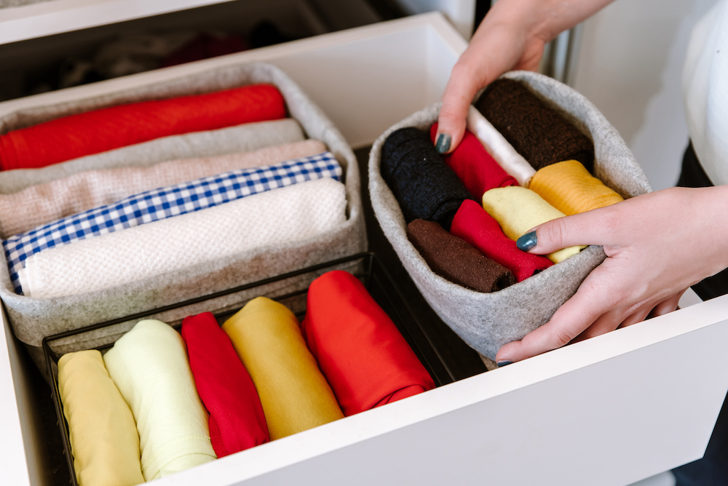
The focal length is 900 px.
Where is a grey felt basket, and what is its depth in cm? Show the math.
Location: (535, 289)
Edge pixels: (441, 318), (600, 115)
Apparent span = √((600 − 441)² + (318 − 115)²) = 258 px
Real span ≈ 17.2 cm
Distance from the camera = focal length × real span / apparent span = 900 × 17.2 / 258 = 60.0 cm
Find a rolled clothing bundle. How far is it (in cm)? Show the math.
Location: (165, 204)
Edge pixels: (5, 251), (334, 158)
Apparent span = √((334 − 5)² + (251 − 158)²) = 342 px
Real span ≈ 25.6 cm
Distance from the camera = focal length × real span / apparent span = 900 × 25.6 / 342 = 67.4 cm
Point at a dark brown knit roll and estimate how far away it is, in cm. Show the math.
Location: (533, 125)
Edge pixels: (484, 92), (592, 166)
Apparent span = √((592 − 484)² + (166 − 92)²) = 131 px
Real span ≈ 9.7 cm
Distance from the camera = focal length × real span / apparent span = 900 × 9.7 / 131 = 66.6 cm
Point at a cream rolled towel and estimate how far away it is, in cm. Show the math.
Location: (187, 239)
Edge pixels: (21, 283), (344, 198)
Apparent span = √((344 − 21)² + (283 − 198)²) = 334 px
Real span ≈ 24.1 cm
Distance from the camera = focal length × real span / apparent span = 900 × 24.1 / 334 = 64.9 cm
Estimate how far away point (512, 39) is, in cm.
73.8
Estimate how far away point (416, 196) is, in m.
0.640
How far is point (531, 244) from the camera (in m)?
0.575
